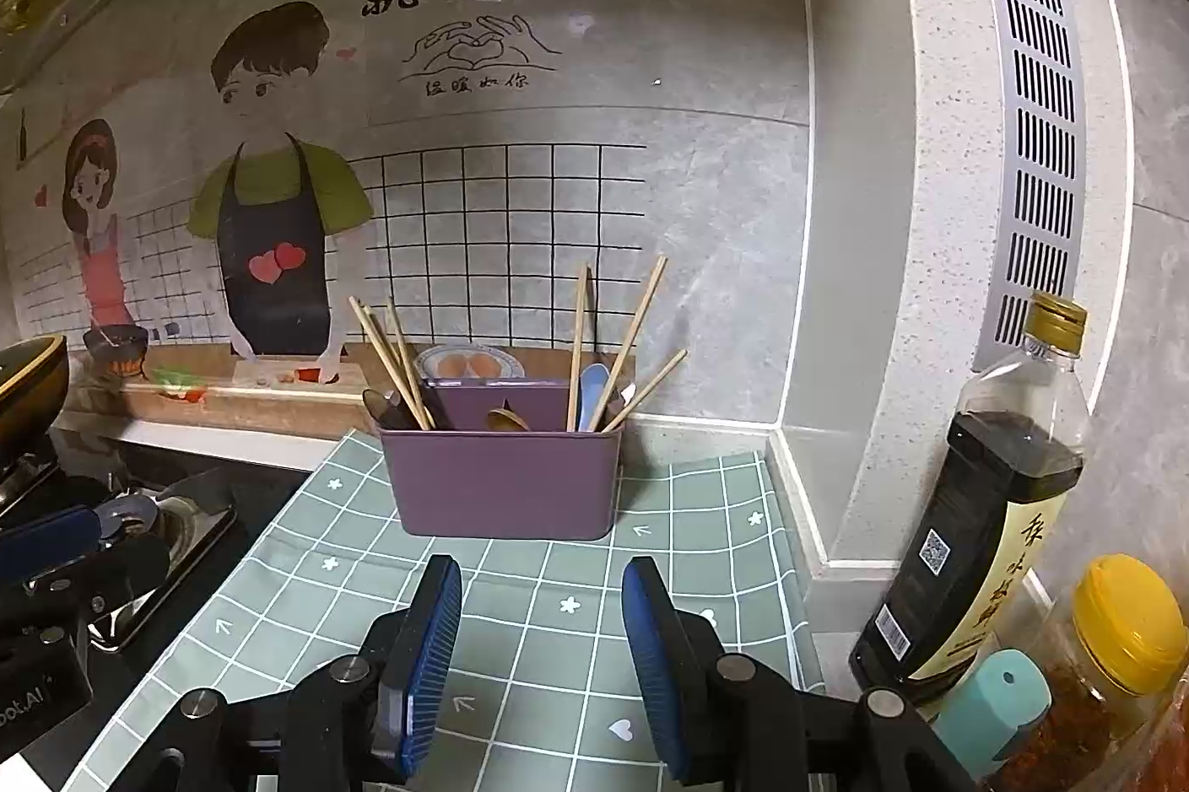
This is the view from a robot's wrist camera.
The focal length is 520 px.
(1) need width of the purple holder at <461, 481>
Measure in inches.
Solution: 7.1 inches
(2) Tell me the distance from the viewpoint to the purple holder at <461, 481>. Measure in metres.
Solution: 0.401 metres
